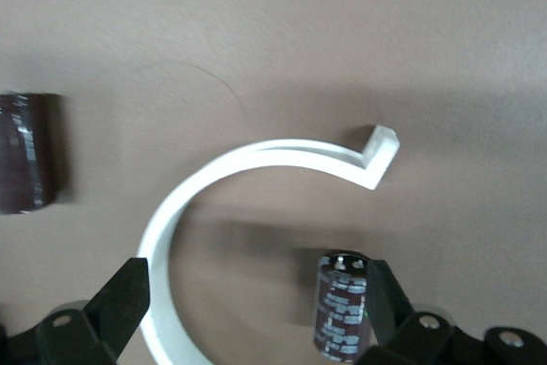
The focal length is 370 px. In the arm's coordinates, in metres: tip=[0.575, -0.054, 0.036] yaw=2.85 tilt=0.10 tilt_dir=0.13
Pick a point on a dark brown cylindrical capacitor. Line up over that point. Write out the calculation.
Dark brown cylindrical capacitor: at (11, 120)
Spot straight below the gripper: (269, 241)
Gap right in the image ~ -0.129 m
Gap up in the image ~ 0.070 m
Image right, in the arm's axes = (cos(yaw), sin(yaw)) = (cos(2.85), sin(2.85)) = (-0.958, 0.287)
Image up, in the arm's axes = (-sin(yaw), cos(yaw)) = (-0.287, -0.958)
Move = gap right * image right + gap up * image up = -0.129 * (-0.958, 0.287) + 0.070 * (-0.287, -0.958) = (0.103, -0.104) m
New position = tip + move = (0.575, -0.054) + (0.103, -0.104) = (0.678, -0.158) m
Distance to move = sqrt(0.103**2 + (-0.104)**2) = 0.146 m
Already lined up (within 0.02 m)? 0.146 >= 0.02, so no
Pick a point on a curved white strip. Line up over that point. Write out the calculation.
Curved white strip: at (170, 345)
Spot straight below the gripper: (269, 241)
Gap right in the image ~ -0.054 m
Gap up in the image ~ -0.055 m
Image right, in the arm's axes = (cos(yaw), sin(yaw)) = (cos(2.85), sin(2.85)) = (-0.958, 0.287)
Image up, in the arm's axes = (-sin(yaw), cos(yaw)) = (-0.287, -0.958)
Move = gap right * image right + gap up * image up = -0.054 * (-0.958, 0.287) + (-0.055) * (-0.287, -0.958) = (0.068, 0.037) m
New position = tip + move = (0.575, -0.054) + (0.068, 0.037) = (0.643, -0.017) m
Distance to move = sqrt(0.068**2 + 0.037**2) = 0.077 m
Already lined up (within 0.02 m)? 0.077 >= 0.02, so no
